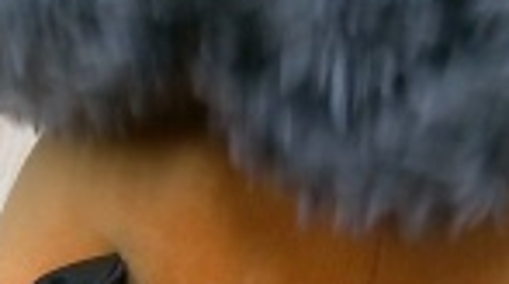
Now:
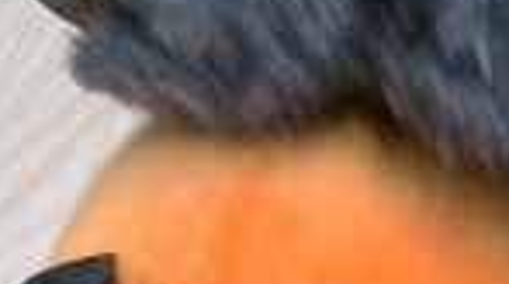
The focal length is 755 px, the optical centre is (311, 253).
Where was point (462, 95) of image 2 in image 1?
moved
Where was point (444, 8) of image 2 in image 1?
moved
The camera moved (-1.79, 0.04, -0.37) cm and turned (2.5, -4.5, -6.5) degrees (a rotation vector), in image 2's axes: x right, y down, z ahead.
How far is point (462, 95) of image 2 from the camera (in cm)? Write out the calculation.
Match in image 1: it moved, so can't triangulate
Estimated depth ~ 9.1 cm
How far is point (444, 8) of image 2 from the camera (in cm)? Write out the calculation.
Match in image 1: it moved, so can't triangulate
Estimated depth ~ 9.0 cm
